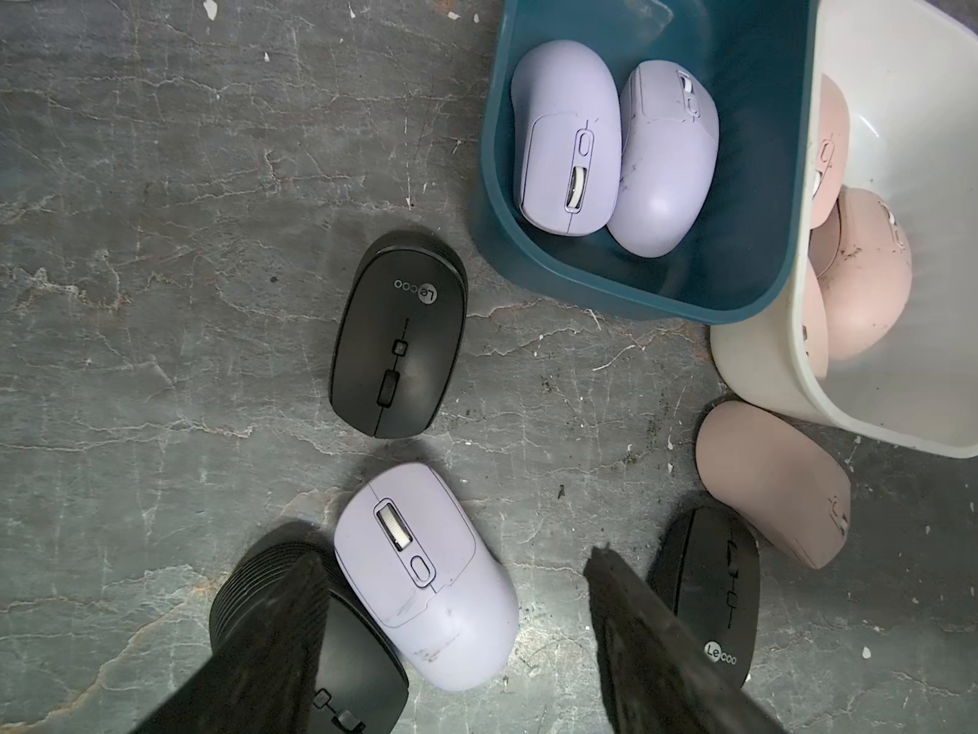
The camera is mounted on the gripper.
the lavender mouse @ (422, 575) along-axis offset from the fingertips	5.7cm
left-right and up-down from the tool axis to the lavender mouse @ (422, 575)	left by 1.6cm; down by 7.6cm
